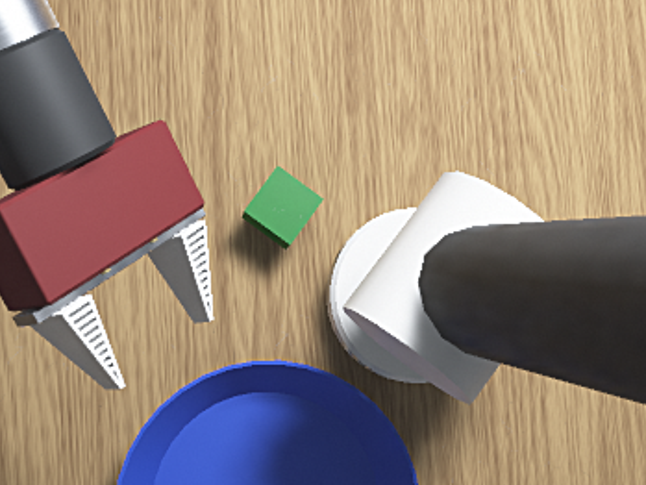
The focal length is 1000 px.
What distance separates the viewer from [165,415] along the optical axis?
2.557ft

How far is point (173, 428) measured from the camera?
79.9 cm

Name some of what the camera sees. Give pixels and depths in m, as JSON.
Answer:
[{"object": "block", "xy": [282, 208], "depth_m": 0.795}]

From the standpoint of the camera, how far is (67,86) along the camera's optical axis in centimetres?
47.0

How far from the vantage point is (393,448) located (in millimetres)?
798

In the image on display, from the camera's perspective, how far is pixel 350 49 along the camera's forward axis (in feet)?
2.826

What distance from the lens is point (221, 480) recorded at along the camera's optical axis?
811 mm

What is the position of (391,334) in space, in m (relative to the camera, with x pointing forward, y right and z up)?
(0.632, 0.043, -0.058)

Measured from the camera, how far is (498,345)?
53.6 centimetres

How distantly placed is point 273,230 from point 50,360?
0.212 m

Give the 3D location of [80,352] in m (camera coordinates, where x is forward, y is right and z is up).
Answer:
(0.485, -0.119, -0.054)

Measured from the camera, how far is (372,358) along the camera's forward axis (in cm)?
80.4
